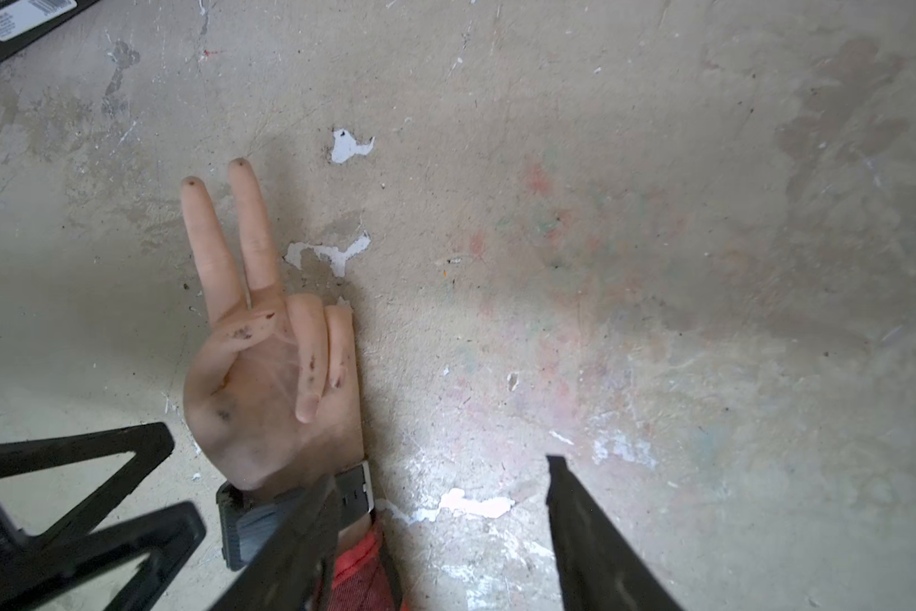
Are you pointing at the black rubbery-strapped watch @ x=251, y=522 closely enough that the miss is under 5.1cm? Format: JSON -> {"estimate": false}
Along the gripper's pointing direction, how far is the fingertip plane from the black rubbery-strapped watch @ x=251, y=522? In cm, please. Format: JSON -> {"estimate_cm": 4.7}
